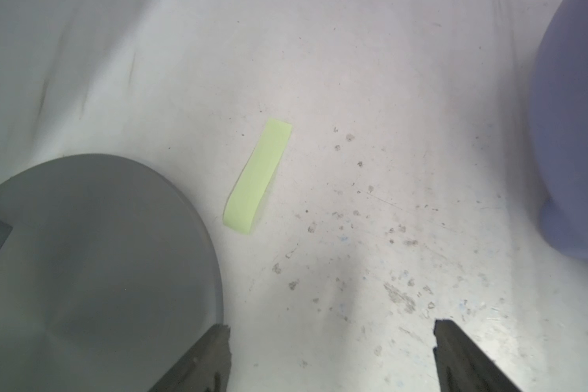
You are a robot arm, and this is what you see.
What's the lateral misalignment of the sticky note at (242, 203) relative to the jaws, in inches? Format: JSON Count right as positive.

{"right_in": -2}

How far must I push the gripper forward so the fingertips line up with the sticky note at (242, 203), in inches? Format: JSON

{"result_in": 3}

